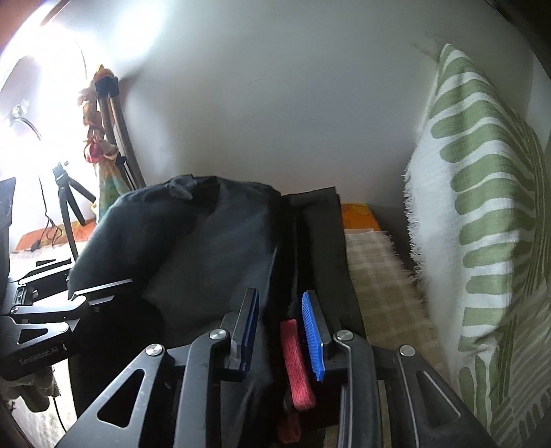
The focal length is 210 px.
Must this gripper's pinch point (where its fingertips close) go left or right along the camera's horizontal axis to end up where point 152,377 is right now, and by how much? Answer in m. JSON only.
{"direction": "left", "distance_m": 0.041}

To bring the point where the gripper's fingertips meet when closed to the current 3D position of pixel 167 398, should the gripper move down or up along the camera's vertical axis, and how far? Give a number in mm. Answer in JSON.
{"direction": "down", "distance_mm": 18}

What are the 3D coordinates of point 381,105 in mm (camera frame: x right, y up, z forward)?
(178, 229, 284)

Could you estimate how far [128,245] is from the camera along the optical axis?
0.148 m

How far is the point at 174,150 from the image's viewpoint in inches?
12.29

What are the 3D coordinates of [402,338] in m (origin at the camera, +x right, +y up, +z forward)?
(0.180, -0.140, 0.249)

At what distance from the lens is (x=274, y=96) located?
0.273 meters

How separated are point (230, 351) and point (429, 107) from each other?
0.436 metres

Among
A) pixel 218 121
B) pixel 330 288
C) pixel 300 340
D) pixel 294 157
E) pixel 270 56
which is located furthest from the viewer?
pixel 294 157

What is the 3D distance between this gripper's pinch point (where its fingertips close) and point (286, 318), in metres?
0.019

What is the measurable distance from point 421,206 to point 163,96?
17.97 inches

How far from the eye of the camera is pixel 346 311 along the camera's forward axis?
0.143 meters

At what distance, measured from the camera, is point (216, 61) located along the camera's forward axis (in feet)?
0.727

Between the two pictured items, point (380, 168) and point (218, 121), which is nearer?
point (218, 121)

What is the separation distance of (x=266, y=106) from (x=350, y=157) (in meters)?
0.173

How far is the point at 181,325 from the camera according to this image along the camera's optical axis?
0.475 ft

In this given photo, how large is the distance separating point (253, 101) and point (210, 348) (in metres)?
0.322

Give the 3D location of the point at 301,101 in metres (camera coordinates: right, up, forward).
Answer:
(0.039, 0.213, 0.281)

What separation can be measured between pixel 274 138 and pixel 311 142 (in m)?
0.061

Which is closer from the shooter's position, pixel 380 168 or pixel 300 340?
pixel 300 340

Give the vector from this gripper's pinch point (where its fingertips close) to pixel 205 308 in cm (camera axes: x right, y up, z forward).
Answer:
(-5.4, -1.4, 2.0)

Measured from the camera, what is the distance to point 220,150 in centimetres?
32.4

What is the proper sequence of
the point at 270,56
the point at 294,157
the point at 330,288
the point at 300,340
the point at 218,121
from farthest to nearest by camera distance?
the point at 294,157
the point at 218,121
the point at 270,56
the point at 330,288
the point at 300,340

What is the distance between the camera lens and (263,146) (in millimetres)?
330

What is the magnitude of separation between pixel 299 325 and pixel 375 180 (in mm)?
364

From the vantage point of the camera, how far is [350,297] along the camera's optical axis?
0.150 meters
